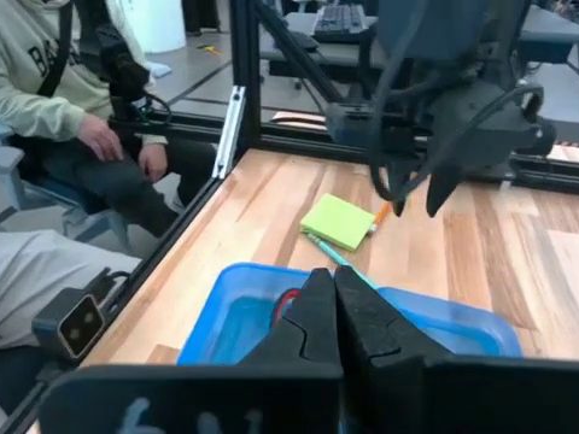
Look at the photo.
(1) Give me the range from the camera to the blue box at (246, 314). I need it in cm. Answer in JSON.
Solution: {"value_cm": 39.2}
(2) I'm trying to figure out if the surface at (574, 262) or the surface at (1, 311) is closer to the camera. Which? Answer in JSON.
Solution: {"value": "surface at (574, 262)"}
(3) How far into the scene is the surface at (19, 30), counting from the camera? I need it in cm. Answer in JSON.
Solution: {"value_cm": 95.1}
(4) What is the depth value of the surface at (5, 60)? I need it in cm. Answer in JSON.
Solution: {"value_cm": 96.2}
